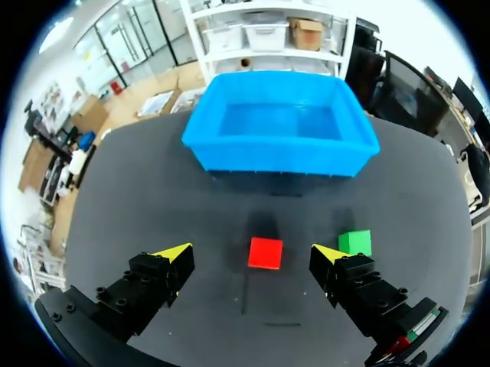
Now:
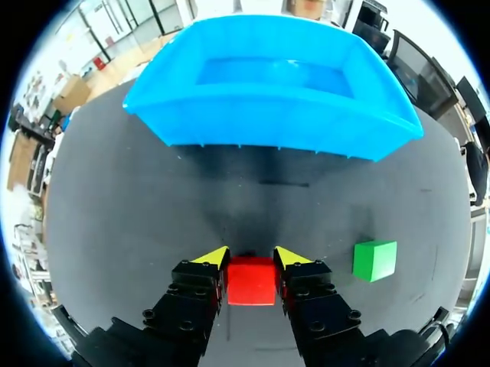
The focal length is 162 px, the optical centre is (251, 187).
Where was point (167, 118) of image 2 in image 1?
[209, 153]
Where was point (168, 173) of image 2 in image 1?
[206, 190]
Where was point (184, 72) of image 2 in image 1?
[214, 117]
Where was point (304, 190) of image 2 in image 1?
[298, 199]
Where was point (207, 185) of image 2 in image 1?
[234, 197]
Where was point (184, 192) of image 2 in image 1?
[217, 202]
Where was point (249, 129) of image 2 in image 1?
[261, 161]
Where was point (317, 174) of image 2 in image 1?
[307, 189]
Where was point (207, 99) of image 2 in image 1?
[237, 143]
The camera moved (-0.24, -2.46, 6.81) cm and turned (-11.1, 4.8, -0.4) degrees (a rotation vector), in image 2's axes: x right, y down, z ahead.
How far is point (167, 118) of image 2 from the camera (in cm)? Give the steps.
Match in image 1: (209, 153)
Lens distortion: too large to triangulate
Estimated depth ≈ 9.9 cm
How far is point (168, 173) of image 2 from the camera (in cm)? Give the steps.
Match in image 1: (206, 190)
Lens distortion: too large to triangulate
Estimated depth ≈ 13.4 cm
